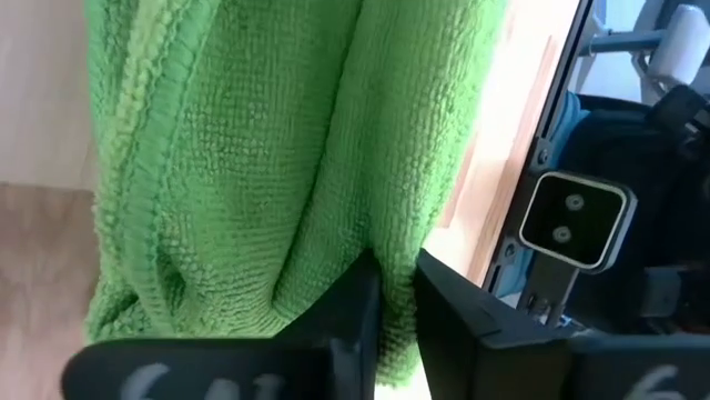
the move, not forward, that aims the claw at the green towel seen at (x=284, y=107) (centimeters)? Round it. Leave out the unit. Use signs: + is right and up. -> (-3, +5)
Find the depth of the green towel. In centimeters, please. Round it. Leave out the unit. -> 9
